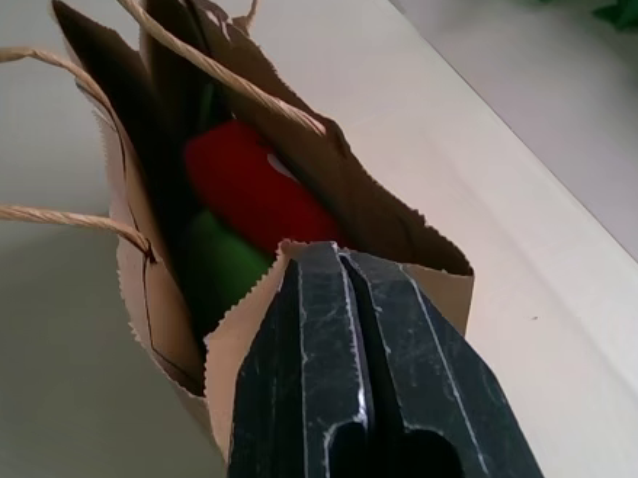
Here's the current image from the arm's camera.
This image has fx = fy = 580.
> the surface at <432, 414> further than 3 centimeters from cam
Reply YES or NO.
YES
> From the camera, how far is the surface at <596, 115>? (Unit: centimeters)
Around 37.9 centimeters.
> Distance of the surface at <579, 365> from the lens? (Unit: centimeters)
Maybe 28.6 centimeters.
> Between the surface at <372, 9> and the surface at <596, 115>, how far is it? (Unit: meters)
That's roughly 0.180 meters.
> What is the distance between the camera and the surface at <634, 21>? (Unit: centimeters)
About 42.5 centimeters.
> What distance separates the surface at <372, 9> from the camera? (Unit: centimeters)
About 43.6 centimeters from the camera.
